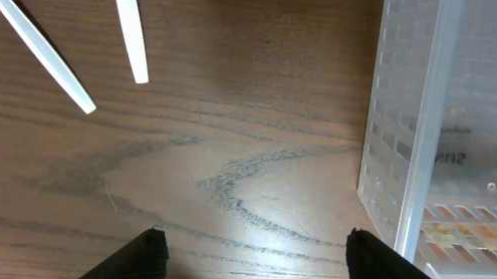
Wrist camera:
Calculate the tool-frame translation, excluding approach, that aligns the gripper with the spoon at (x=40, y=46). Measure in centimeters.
left 12.7 / up 3.3
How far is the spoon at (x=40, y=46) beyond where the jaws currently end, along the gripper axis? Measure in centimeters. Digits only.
12.4
